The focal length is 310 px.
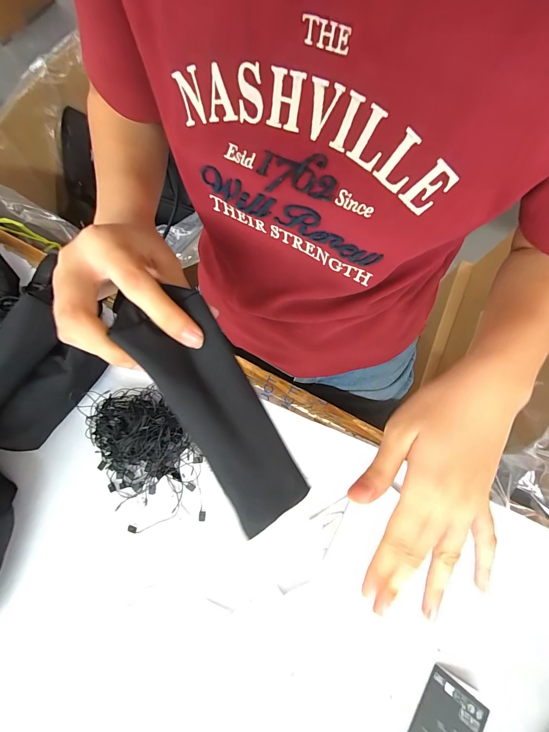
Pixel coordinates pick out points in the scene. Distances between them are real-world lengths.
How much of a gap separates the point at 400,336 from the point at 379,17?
270mm

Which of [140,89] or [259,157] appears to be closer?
[259,157]

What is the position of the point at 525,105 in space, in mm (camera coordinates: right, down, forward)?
(120, -124, 148)

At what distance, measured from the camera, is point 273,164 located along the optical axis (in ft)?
0.68

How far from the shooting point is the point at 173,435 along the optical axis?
36.6cm

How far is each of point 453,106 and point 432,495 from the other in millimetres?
214

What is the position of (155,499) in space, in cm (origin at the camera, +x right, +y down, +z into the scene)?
(-13.8, 15.6, 36.1)

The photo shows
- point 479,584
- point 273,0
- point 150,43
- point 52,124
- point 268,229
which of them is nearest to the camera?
point 273,0

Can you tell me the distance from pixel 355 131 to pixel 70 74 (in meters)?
1.01

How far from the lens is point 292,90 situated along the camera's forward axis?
0.18 m

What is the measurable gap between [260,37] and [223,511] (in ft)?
1.32

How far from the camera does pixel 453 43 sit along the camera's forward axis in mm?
140

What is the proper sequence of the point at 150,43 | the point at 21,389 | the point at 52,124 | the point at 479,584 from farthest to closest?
the point at 52,124, the point at 21,389, the point at 479,584, the point at 150,43

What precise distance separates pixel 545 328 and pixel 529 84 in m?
0.17

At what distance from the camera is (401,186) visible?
0.18m

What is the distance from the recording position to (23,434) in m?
0.35

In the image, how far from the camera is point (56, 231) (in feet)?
2.17

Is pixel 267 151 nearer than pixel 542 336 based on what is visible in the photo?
Yes

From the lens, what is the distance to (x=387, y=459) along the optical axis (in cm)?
21.1

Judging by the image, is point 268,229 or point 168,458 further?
point 168,458

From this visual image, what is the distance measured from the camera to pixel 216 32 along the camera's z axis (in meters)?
0.17

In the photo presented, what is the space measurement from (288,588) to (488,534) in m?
0.23

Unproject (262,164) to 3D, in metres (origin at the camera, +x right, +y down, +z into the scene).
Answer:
(-0.008, -0.138, 0.211)
